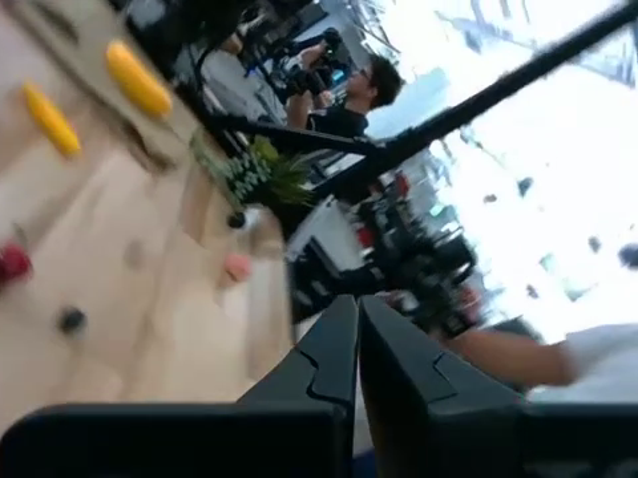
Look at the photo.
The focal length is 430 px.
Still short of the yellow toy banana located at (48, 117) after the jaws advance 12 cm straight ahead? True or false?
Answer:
True.
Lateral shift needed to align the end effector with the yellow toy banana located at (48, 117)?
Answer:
23.0 cm left.
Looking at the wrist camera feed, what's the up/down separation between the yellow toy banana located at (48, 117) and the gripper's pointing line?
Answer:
3.3 cm up.
